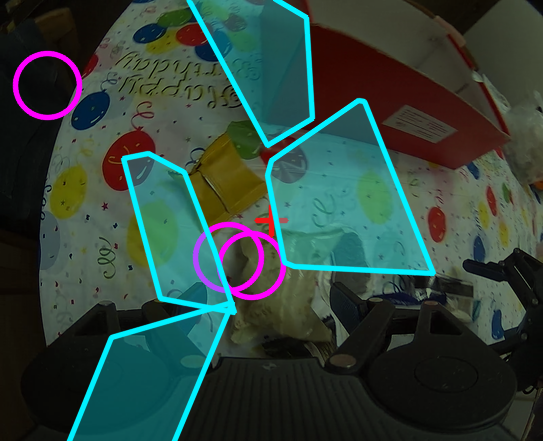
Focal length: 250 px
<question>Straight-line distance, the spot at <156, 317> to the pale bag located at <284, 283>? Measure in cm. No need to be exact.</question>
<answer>~8 cm</answer>
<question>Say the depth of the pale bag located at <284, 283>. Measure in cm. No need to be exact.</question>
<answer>~14 cm</answer>
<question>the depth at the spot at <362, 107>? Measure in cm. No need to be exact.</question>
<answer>~18 cm</answer>
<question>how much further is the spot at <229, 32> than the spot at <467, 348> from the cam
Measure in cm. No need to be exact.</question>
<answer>~18 cm</answer>
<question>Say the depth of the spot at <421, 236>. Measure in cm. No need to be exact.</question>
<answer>~23 cm</answer>
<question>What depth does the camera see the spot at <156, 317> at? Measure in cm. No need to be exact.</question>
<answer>~8 cm</answer>
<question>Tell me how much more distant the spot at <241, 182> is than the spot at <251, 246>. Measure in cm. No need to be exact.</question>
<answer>~2 cm</answer>
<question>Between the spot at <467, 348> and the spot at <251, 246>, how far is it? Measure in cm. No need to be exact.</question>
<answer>~12 cm</answer>
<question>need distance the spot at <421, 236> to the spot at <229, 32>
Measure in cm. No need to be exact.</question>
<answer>~32 cm</answer>
